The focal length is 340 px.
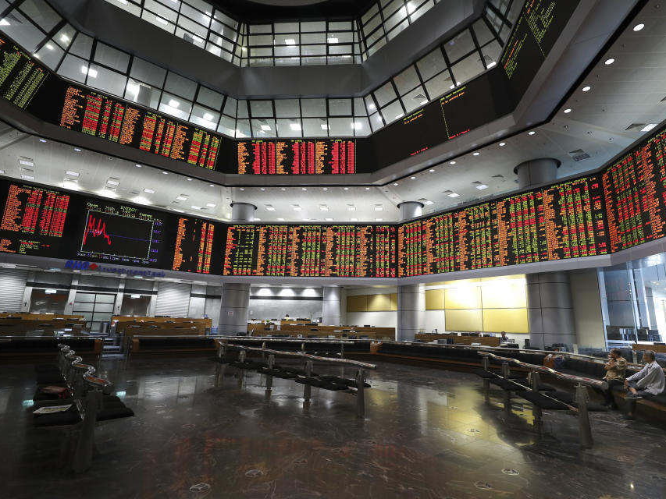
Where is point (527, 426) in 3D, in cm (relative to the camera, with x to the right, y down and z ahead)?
(272, 248, 475)

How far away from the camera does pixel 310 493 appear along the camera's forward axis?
9.00 feet

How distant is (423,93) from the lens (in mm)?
13783

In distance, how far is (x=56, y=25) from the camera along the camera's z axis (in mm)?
11777

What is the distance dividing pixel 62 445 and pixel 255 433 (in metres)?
2.00

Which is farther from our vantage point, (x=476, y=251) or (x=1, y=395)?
(x=476, y=251)

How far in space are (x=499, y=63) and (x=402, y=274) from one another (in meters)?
8.25

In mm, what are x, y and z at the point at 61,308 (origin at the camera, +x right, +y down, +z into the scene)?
(-13337, 2889, 16660)

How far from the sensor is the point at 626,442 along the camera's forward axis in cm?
420

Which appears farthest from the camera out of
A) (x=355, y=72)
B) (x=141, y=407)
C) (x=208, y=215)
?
(x=208, y=215)

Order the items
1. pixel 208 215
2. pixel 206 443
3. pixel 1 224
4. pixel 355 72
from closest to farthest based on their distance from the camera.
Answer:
1. pixel 206 443
2. pixel 1 224
3. pixel 355 72
4. pixel 208 215

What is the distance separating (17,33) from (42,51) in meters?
0.92

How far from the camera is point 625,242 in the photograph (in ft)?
29.1

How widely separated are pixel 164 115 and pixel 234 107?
3.70 metres

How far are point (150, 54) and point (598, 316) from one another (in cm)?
1910

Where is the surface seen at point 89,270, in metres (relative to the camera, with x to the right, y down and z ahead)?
(-9.48, 0.83, 13.21)

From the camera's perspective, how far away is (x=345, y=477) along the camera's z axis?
3044 millimetres

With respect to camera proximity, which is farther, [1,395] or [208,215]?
[208,215]

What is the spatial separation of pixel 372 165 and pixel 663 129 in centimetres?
886

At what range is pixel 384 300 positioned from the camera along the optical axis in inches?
765

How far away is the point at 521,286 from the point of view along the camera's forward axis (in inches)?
552

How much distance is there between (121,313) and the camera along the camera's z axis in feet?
59.3

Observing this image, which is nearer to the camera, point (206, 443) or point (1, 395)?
point (206, 443)
